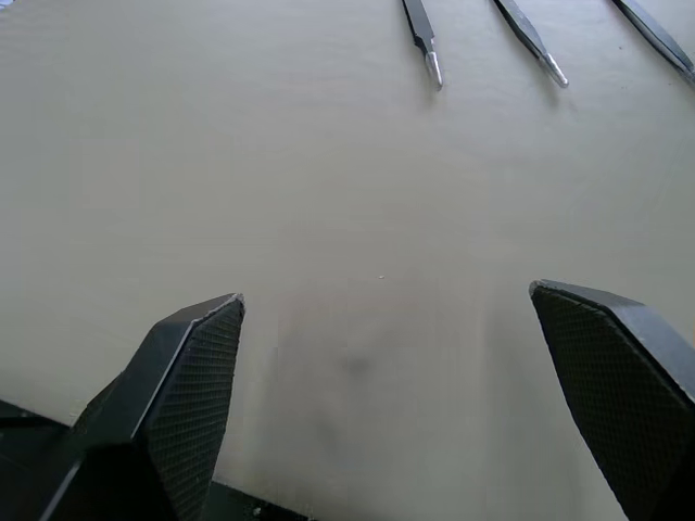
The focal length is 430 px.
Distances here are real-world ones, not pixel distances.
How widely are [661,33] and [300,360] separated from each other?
22.8 centimetres

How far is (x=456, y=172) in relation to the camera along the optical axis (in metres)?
0.157

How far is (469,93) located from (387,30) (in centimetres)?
5.9

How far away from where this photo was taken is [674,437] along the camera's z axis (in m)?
0.057

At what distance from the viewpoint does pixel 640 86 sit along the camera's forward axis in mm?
181

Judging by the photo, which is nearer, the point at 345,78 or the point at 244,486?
the point at 244,486

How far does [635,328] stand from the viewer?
66mm

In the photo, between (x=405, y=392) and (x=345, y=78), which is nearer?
(x=405, y=392)

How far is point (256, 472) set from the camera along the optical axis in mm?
105

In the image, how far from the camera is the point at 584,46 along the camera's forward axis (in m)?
0.197

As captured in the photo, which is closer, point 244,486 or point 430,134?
point 244,486

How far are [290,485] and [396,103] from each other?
148 mm

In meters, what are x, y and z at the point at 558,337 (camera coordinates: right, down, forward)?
(0.045, 0.017, 0.091)

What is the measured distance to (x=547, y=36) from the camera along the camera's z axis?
0.202 metres

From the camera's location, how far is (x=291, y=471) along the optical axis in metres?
0.105

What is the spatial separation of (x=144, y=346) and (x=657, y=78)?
0.225 metres

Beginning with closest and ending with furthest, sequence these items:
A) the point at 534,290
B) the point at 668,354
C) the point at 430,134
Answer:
1. the point at 668,354
2. the point at 534,290
3. the point at 430,134

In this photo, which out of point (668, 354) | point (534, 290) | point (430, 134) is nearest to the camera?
point (668, 354)

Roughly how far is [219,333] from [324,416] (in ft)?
0.139

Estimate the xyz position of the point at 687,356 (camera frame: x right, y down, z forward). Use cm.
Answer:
(5.0, 1.5, 6.2)

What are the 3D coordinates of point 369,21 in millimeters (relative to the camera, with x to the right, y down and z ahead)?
(11, -120, 213)

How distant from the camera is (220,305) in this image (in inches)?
3.46

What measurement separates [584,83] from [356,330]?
0.151 meters
